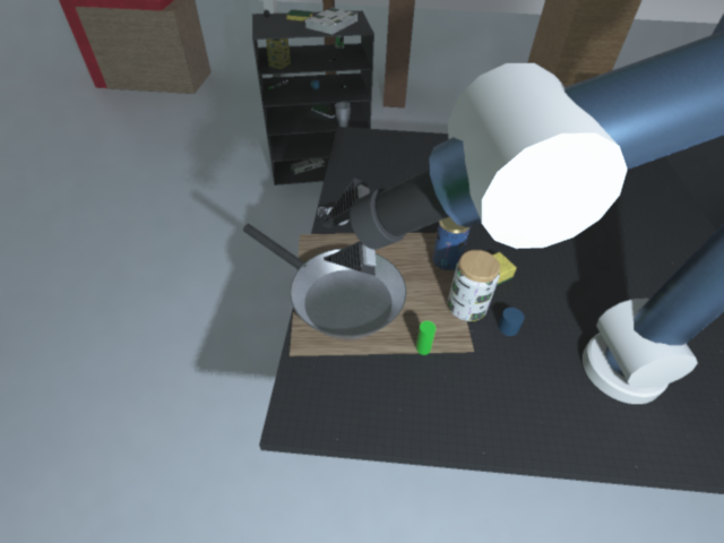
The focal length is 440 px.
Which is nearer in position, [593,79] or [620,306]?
[593,79]

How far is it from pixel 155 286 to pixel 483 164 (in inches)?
73.97

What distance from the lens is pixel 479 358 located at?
86.2cm

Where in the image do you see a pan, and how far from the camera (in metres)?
(341, 293), 0.959 metres

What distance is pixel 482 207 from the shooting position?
1.114 feet

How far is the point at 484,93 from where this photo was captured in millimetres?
368

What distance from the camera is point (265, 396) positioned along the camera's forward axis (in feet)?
5.204

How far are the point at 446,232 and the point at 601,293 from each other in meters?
0.378

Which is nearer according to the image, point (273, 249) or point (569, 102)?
point (569, 102)

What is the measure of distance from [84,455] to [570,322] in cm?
150.6

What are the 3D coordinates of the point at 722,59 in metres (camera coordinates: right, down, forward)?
(0.277, -0.163, 0.341)

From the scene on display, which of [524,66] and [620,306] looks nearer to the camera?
[524,66]

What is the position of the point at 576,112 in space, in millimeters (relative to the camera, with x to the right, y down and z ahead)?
(155, -115, 321)

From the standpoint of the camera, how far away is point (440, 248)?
3.207 feet

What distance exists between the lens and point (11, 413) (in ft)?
4.998

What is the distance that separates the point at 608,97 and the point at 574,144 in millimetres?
72

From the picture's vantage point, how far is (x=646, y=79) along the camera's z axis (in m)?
0.342

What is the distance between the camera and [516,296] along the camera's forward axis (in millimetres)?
971

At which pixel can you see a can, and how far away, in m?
(449,244), 0.956 m

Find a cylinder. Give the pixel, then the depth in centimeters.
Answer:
(425, 337), 82.1 centimeters
